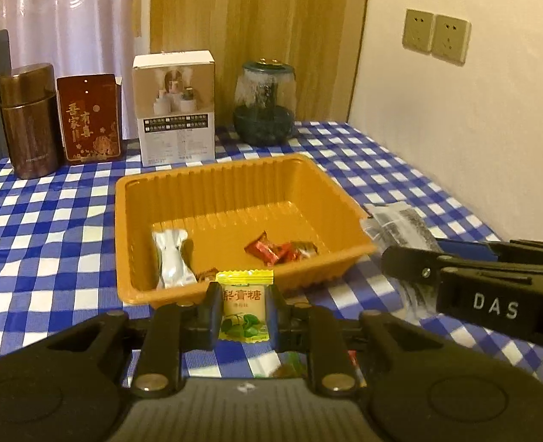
Estimate the true distance between the silver foil sachet @ [169, 259] and the bench @ [39, 220]. Answer in centimetres. about 23 centimeters
I need to know which is nearer the camera, the small yellow-and-green wrapped candy @ [243, 303] or the orange ribbed plastic tray @ [210, 194]. the small yellow-and-green wrapped candy
Give me the depth of the silver foil sachet @ [169, 259]. Answer in centimetres. about 33 centimeters
Estimate the camera's range to the bench @ [39, 220]. Answer in centimetres. about 38 centimeters
Along the viewing direction, how far away is the spot at [418, 253]? Answer in centimetres. about 16 centimeters
Give me the difference in range between the spot at [368, 11] and the spot at [178, 58], the first being farther. Answer in centimetres. about 18 centimeters
Tell me how far into the scene the spot at [77, 155] sits, measured from the camera. Answer in centimetres. about 50 centimeters
